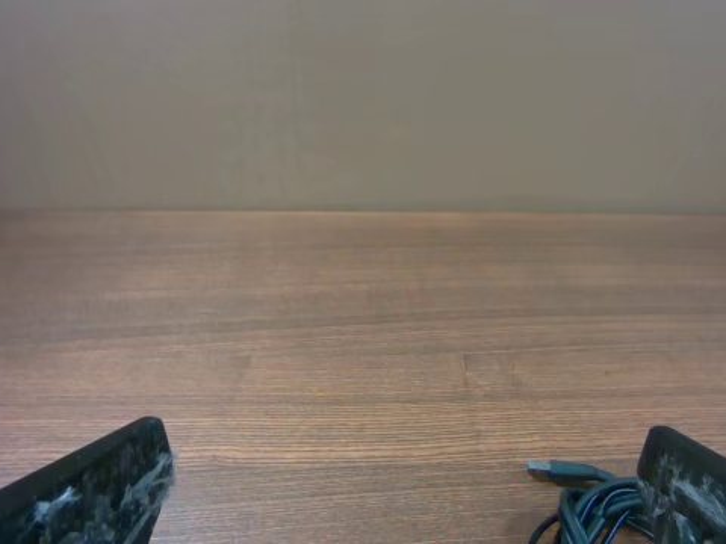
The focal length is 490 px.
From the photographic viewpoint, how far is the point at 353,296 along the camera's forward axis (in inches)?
17.92

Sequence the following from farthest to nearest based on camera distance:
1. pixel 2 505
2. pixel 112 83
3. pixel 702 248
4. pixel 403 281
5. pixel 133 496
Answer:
pixel 112 83 > pixel 702 248 > pixel 403 281 > pixel 133 496 > pixel 2 505

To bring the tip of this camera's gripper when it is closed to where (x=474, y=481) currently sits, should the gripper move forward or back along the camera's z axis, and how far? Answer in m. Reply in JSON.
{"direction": "forward", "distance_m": 0.187}

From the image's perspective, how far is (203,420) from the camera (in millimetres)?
331

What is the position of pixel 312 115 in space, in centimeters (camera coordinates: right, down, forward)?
(-5.7, -18.2, 57.7)

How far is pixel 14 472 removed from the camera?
302mm

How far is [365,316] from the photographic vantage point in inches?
16.87

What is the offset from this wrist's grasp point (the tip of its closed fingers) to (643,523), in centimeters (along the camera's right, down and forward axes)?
(14.2, 10.2, 15.4)

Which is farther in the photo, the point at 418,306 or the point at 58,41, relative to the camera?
the point at 58,41

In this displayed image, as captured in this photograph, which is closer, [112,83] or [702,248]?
[702,248]

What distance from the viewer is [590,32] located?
519mm

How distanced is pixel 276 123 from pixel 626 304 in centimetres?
42.8

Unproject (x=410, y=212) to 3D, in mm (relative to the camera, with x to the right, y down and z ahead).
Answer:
(61, -76, 620)

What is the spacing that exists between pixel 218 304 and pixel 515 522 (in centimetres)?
30.3

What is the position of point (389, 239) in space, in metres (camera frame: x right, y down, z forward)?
(0.031, -0.037, 0.557)

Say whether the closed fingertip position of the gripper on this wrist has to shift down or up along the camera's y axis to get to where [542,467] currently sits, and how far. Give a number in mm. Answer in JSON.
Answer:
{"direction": "down", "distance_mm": 84}

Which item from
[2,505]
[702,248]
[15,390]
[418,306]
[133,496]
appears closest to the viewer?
[2,505]

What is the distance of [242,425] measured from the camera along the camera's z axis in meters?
0.326

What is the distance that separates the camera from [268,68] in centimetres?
55.3

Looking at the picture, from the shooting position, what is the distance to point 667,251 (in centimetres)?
52.3

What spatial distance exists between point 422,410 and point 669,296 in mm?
287

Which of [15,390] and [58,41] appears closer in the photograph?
[15,390]

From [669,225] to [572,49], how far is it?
0.824 ft

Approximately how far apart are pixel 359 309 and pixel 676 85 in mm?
463

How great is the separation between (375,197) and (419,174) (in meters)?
0.062

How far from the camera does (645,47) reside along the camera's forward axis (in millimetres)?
523

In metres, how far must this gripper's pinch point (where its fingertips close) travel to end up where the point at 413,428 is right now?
0.235
